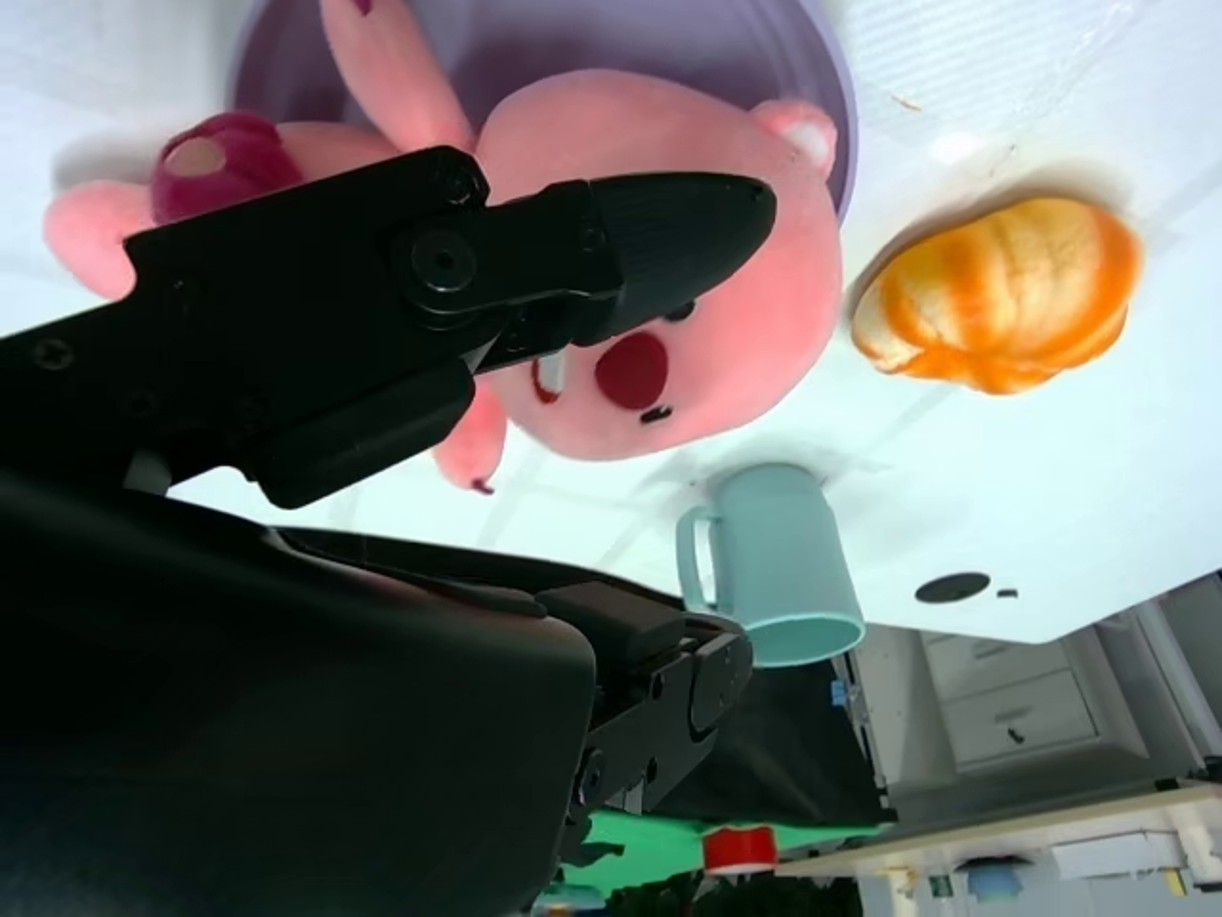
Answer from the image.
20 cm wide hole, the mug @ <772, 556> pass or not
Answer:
yes
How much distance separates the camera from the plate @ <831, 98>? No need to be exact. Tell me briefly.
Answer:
I'd say 22 cm.
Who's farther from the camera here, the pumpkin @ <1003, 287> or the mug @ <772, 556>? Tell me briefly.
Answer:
That's the mug.
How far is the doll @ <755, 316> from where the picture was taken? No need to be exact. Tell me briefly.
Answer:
Close to 20 cm.
